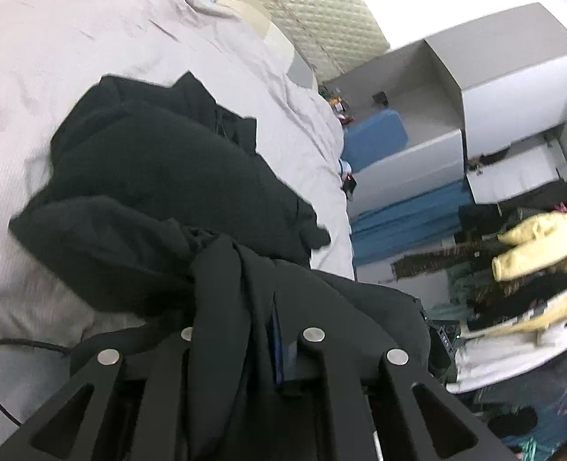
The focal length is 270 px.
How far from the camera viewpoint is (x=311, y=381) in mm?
67

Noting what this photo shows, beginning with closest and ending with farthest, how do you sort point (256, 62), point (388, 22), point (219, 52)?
point (219, 52) → point (256, 62) → point (388, 22)

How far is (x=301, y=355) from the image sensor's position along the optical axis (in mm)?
75

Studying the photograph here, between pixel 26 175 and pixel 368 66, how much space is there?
1.613 metres

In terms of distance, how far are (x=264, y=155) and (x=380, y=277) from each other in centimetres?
193.1

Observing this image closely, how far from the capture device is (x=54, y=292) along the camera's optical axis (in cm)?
20.2

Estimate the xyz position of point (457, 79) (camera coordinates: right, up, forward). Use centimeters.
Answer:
(88.0, 69.8, 97.5)

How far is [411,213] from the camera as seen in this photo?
198.7cm

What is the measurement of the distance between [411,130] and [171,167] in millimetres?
1620

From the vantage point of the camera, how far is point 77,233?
0.401ft

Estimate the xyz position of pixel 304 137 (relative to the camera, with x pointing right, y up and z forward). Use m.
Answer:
(0.076, 0.308, 0.877)

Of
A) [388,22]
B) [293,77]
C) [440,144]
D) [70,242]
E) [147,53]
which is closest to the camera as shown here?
[70,242]

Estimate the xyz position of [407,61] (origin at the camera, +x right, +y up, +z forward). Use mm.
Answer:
(765, 965, 1262)

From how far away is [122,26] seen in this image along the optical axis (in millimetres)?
318

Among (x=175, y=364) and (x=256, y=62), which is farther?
(x=256, y=62)

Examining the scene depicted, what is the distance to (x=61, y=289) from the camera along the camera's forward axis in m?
0.210

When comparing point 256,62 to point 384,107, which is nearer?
point 256,62

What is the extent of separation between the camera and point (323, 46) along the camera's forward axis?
44.89 inches

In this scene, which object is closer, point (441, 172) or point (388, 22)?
point (388, 22)

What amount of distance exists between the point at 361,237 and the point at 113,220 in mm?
2273

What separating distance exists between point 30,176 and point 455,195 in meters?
2.247

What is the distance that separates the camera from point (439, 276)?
71.55 inches

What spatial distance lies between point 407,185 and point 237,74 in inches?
62.48
